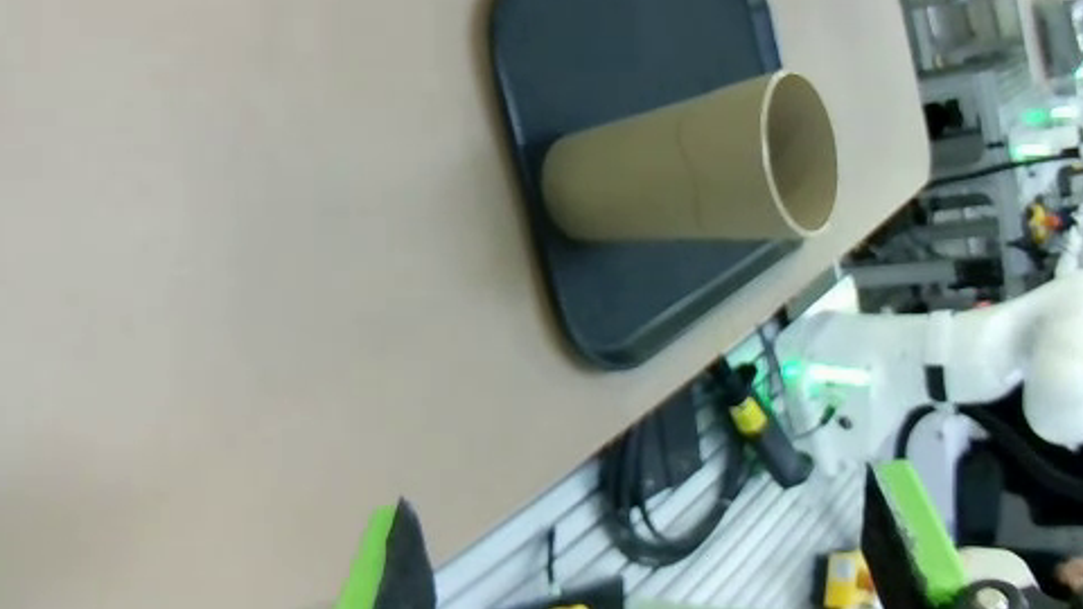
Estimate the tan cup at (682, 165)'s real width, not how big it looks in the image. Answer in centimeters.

That'd be about 7.4 cm.

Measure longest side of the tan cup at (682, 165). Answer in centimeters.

About 16.6 cm.

